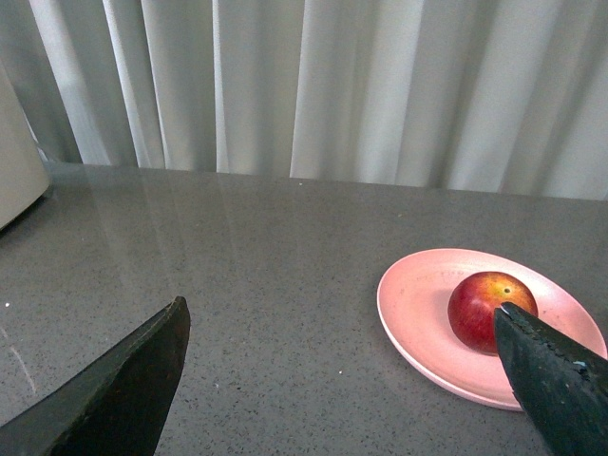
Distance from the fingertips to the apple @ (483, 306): 30.6 cm.
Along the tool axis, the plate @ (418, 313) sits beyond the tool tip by 24.9 cm.
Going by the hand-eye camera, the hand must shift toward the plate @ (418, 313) down.
